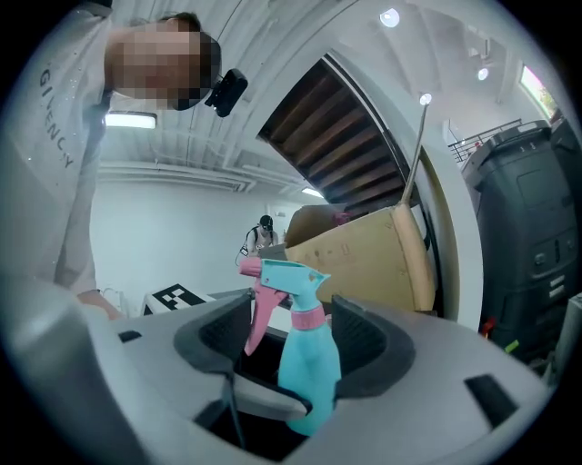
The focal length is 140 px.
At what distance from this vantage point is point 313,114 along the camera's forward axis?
53.63 inches

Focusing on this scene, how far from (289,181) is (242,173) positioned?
1005 mm

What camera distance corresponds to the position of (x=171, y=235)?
6.093ft

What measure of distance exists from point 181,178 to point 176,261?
4.691 feet

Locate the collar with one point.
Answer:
[307,316]

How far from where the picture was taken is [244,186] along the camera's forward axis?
266.0 centimetres

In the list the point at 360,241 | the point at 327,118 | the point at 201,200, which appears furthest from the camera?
the point at 201,200

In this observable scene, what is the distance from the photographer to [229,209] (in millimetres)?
2586

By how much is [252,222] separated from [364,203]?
2.20 m

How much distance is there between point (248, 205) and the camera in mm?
2861

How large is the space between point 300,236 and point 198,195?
2.45 m

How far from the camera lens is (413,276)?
26.2 centimetres

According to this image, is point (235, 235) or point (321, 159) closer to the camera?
point (321, 159)

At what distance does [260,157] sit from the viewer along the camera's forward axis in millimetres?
2254

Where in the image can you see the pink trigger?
(256, 305)

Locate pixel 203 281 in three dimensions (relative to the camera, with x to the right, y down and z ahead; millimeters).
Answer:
(-1453, 843, 2014)

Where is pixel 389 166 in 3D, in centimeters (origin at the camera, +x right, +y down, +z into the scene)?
(134.4, -86.9, 150.8)

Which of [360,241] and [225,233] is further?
[225,233]

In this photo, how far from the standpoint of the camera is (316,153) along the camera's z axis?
69.79 inches
